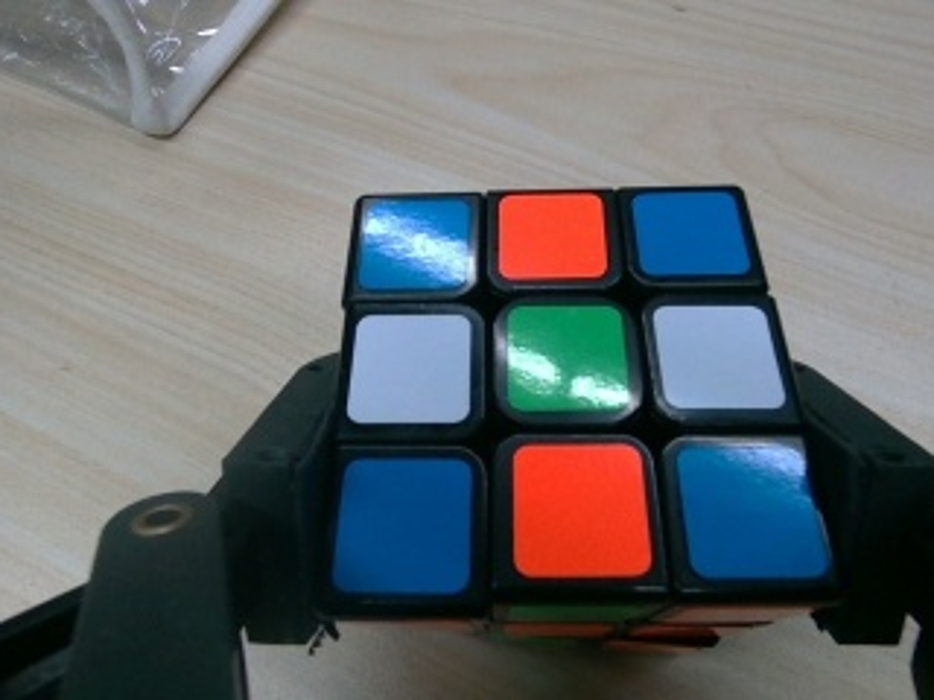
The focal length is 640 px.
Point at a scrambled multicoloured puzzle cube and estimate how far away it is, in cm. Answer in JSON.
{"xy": [576, 503], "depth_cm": 6.3}
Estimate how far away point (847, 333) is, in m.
0.142
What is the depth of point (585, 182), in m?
0.165
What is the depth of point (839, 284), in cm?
14.8
